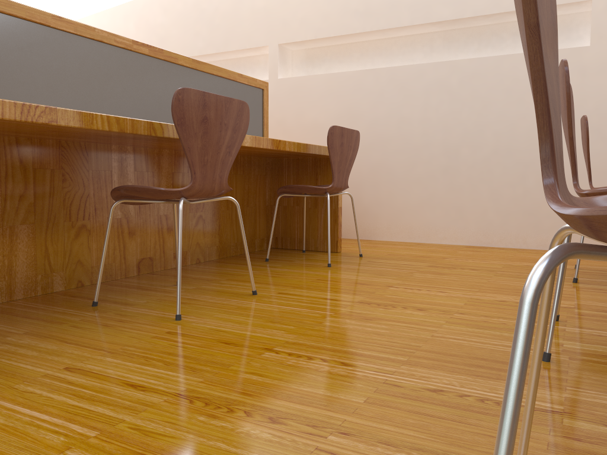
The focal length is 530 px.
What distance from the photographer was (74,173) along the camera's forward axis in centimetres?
199

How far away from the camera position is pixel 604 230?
1.12 feet

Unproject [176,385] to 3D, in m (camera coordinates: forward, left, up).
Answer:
(1.05, 0.25, -0.32)

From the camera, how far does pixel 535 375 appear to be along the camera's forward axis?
66cm

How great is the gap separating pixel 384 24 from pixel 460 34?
0.53 metres

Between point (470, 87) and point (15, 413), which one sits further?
point (470, 87)

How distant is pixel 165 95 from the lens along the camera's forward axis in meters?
2.46

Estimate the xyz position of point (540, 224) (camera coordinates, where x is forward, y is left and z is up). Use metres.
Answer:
(3.25, -1.47, 0.02)

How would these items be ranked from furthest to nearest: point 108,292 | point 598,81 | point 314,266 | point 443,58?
point 443,58
point 598,81
point 314,266
point 108,292

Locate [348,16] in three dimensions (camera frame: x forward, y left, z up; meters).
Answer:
(3.74, -0.32, 1.50)

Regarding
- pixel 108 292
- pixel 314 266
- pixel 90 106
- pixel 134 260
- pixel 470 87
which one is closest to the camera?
pixel 108 292

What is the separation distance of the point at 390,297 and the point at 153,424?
1150 millimetres

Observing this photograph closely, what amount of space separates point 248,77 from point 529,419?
8.77 feet

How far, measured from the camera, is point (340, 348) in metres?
1.30

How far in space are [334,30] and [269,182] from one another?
53.6 inches

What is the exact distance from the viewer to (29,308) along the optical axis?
1.68 metres

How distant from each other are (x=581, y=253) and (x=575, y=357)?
100cm

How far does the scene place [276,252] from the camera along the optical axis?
3.10m

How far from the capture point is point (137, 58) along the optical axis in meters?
2.30

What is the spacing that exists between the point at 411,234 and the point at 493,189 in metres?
0.62

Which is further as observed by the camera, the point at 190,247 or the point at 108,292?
the point at 190,247

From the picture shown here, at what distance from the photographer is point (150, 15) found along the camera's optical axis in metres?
4.61

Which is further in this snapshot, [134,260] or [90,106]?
[134,260]
